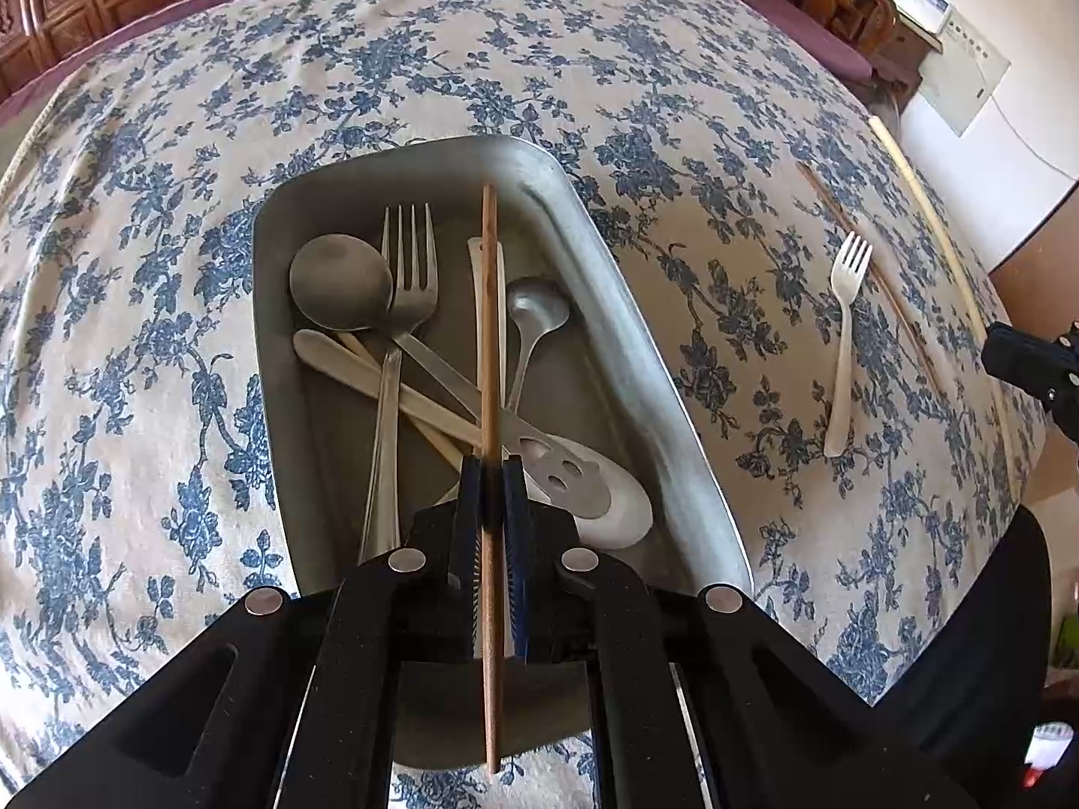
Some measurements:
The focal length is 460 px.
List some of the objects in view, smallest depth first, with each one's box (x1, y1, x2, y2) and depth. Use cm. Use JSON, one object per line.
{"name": "white plastic spoon", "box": [293, 329, 653, 549], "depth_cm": 14.5}
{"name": "metal spoon", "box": [289, 234, 610, 518], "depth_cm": 18.2}
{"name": "gray metal tray", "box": [252, 135, 752, 768], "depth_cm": 18.9}
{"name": "metal fork", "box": [359, 204, 438, 563], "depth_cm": 19.3}
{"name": "metal spoon", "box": [506, 276, 571, 412], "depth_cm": 19.4}
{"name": "metal fork", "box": [824, 232, 872, 457], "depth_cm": 22.6}

